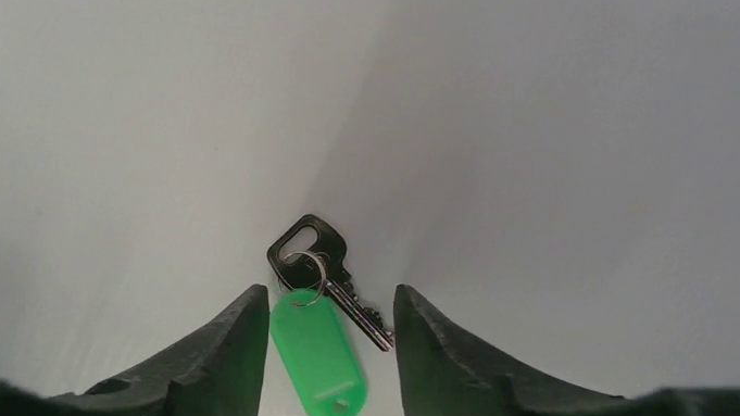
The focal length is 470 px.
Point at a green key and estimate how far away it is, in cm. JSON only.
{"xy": [310, 341], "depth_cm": 15.7}
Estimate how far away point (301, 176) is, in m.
0.15
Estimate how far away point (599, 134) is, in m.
0.15
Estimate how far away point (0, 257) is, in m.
0.16
